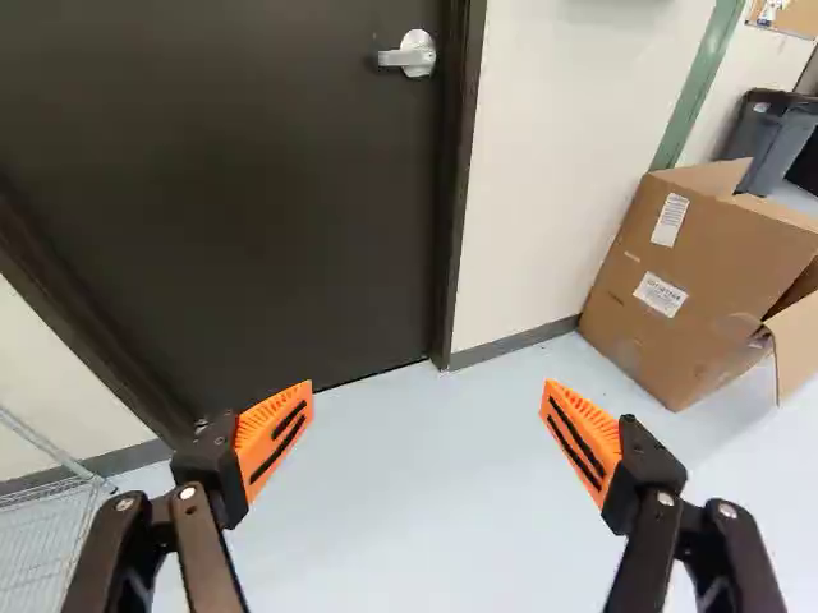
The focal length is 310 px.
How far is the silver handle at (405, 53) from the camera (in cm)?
61.5
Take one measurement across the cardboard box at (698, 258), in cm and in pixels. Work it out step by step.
Physical span ≈ 76.8 cm
Opposite edges: (698, 166), (698, 399)
Span in pixels = 399 - 166 = 233 px
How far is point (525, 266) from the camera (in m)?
1.048
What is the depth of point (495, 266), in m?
1.006
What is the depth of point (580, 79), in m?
0.754
